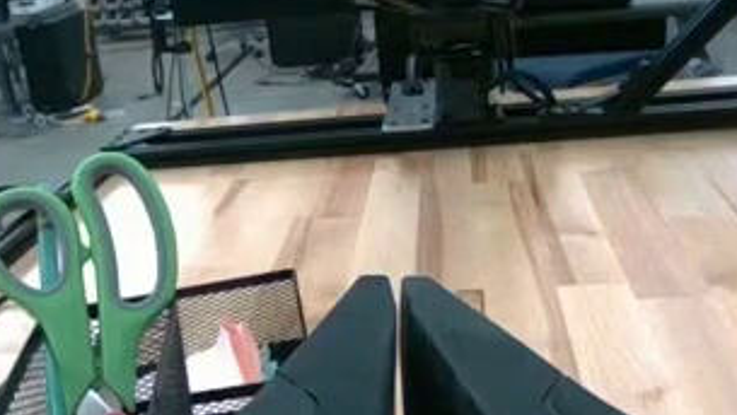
**Is the spot at (573, 199) in excess of 1.2 m from the lens? Format: JSON**
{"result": false}

**Farther one, the spot at (687, 360) or the spot at (375, 133)? Format: JSON**
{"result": "spot at (375, 133)"}

**Depth-wise, which is further back, the spot at (503, 109) or the spot at (576, 370)? Format: JSON**
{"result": "spot at (503, 109)"}

**In this picture, how far from the camera is the spot at (484, 68)? Measure in m. Format: JSON**
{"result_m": 0.744}

**The spot at (602, 165) closer than 1 m to the lens? Format: JSON**
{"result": true}

